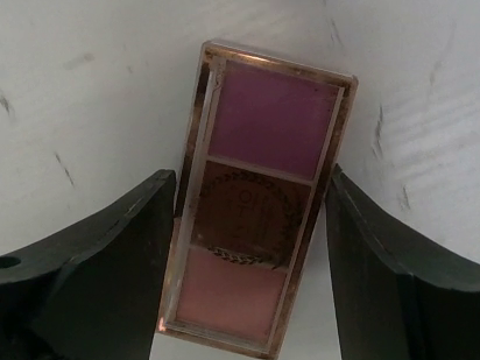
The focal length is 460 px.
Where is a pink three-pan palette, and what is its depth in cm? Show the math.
Position in the image: (268, 117)
Edges: (180, 185), (315, 219)
Apparent span = √((315 − 180)² + (219 − 185)²) = 139 px
Physical span ≈ 4.6 cm
Distance = focal length × physical span ÷ apparent span = 460 × 4.6 ÷ 139 = 15.2 cm
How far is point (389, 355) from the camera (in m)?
0.074
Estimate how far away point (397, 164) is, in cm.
14.7
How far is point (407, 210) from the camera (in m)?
0.151
